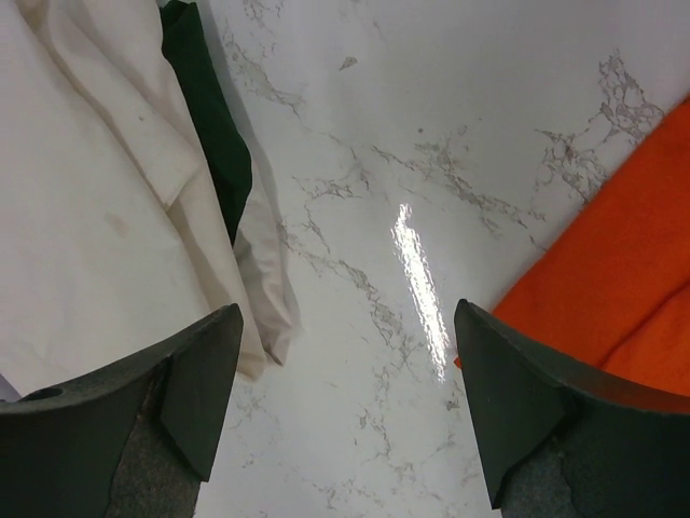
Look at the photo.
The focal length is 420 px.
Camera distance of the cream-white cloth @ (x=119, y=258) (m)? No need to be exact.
Close to 0.26 m.
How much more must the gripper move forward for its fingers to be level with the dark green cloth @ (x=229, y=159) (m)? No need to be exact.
0.14 m more.
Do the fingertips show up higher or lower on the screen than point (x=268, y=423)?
The fingertips are higher in the frame.
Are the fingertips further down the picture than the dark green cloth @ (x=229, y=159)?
Yes.
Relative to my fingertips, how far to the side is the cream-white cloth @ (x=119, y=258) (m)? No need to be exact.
Around 0.14 m to the left.
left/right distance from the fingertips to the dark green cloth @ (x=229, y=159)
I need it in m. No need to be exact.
Just about 0.08 m to the left.
